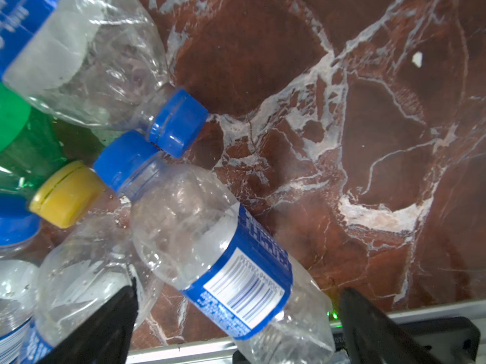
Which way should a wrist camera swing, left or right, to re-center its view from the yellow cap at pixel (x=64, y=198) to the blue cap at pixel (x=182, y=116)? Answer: Right
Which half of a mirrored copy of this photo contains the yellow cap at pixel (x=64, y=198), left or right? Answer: Right
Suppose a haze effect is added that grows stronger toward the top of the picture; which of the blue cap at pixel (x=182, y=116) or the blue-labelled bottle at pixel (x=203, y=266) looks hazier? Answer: The blue cap
